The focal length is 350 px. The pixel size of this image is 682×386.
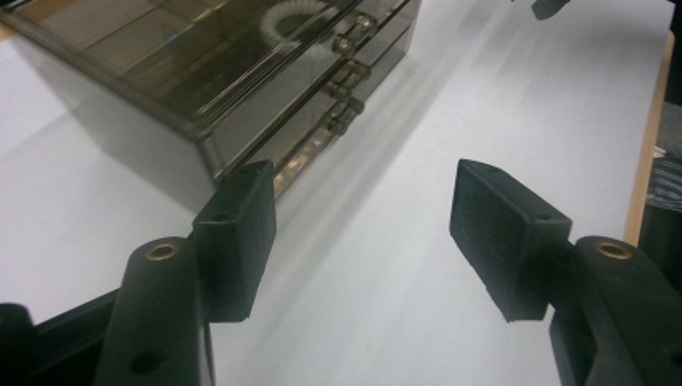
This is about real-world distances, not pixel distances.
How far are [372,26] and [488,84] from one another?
5.85 inches

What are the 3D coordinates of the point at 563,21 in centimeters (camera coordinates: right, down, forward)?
(24.9, -19.2, 38.7)

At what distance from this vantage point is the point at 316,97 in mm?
209

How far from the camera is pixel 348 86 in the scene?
9.01 inches

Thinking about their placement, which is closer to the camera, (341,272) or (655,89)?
(341,272)

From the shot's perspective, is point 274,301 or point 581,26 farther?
point 581,26

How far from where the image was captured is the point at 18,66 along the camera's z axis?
28.5 cm

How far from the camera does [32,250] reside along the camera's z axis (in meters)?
0.210

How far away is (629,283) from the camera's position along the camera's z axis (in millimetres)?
61

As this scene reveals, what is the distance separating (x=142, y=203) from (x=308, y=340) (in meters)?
0.141

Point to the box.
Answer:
(200,73)

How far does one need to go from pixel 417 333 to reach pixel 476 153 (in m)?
0.149

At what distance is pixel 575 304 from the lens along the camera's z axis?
0.070 metres

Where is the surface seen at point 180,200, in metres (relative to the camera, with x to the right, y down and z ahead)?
(-0.102, 0.004, 0.222)

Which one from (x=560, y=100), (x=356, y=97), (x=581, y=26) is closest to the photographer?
(x=356, y=97)

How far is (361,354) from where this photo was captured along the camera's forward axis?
0.195 metres

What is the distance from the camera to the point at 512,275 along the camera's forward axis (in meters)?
0.079

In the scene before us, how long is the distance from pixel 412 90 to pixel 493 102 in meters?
0.072
